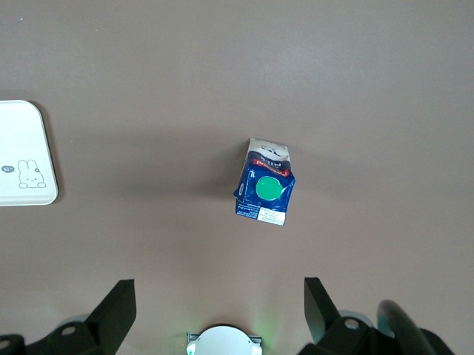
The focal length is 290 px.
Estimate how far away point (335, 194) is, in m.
0.602
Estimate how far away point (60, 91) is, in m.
0.559
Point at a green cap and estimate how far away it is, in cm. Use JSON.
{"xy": [269, 186], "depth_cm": 38.8}
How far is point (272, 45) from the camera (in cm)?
52.4
